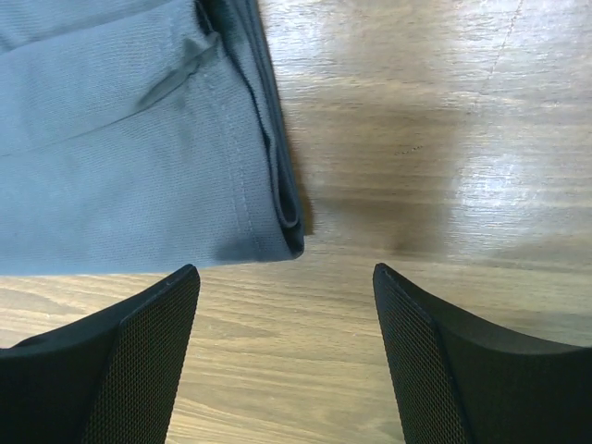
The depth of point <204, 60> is 13.6 cm.
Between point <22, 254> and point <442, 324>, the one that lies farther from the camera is point <22, 254>.
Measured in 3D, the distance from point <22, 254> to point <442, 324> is 24.5 cm.
